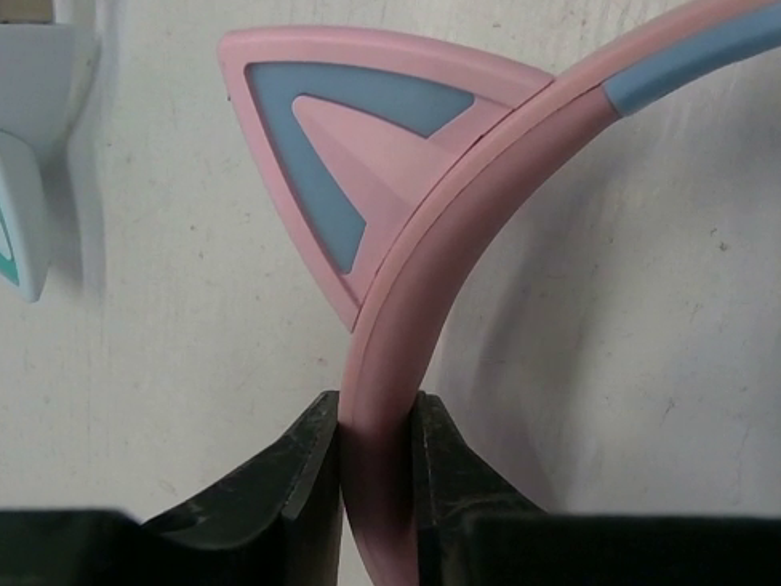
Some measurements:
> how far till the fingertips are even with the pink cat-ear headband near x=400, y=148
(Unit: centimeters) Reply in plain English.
Measured along the approach axis, the fingertips are short of the pink cat-ear headband near x=400, y=148 by 0.8 cm.
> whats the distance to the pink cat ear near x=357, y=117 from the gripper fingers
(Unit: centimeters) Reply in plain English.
The pink cat ear near x=357, y=117 is located 7.1 cm from the end effector's fingertips.
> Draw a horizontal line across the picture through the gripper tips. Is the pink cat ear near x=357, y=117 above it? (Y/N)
Y.
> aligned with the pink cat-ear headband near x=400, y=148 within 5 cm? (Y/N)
N
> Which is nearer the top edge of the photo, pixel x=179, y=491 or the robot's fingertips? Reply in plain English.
The robot's fingertips are nearer the top of the photo than pixel x=179, y=491.
